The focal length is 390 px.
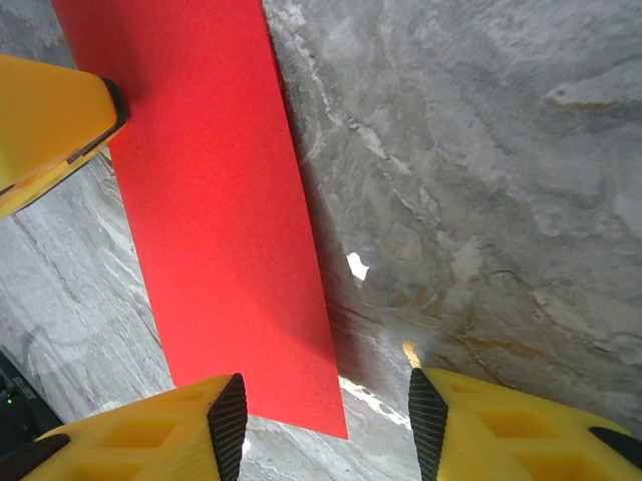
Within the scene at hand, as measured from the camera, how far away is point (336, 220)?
0.317 feet

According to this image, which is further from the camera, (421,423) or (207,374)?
(207,374)

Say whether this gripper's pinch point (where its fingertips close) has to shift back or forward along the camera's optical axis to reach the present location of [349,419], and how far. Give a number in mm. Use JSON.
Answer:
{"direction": "forward", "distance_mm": 22}

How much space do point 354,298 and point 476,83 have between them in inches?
2.22

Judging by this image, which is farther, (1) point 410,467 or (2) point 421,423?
(1) point 410,467

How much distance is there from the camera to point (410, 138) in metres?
0.079

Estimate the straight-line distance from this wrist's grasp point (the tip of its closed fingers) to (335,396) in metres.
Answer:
0.025

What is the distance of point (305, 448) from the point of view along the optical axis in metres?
0.133

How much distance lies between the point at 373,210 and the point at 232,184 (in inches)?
1.86

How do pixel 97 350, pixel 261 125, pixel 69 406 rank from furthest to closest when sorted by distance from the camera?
pixel 69 406
pixel 97 350
pixel 261 125

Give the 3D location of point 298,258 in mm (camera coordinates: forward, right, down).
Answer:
(108, -7, 5)

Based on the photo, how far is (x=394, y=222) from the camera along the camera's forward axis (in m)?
0.087

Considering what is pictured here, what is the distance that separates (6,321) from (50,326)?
0.135 meters

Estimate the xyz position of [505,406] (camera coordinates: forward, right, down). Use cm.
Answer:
(7.1, 3.3, 3.0)

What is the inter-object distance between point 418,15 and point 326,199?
0.143ft

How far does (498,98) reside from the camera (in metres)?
0.068

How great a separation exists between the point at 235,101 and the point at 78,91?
4.7 cm

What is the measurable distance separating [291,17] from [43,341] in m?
0.335

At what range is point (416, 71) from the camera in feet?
0.245

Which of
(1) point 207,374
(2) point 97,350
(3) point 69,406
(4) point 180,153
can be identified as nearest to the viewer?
(4) point 180,153

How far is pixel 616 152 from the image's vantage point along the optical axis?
0.060 metres

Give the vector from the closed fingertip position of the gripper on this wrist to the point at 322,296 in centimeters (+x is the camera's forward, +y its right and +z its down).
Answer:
(1.4, -0.1, -2.0)

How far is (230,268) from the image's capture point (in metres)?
0.128

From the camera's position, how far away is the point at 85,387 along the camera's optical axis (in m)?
0.274

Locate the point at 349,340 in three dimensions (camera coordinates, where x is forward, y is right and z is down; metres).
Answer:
(0.106, 0.007, 0.027)

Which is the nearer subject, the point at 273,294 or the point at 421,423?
the point at 421,423

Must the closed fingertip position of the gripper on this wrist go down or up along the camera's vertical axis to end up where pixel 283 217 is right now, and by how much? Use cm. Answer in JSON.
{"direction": "up", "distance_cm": 4.2}
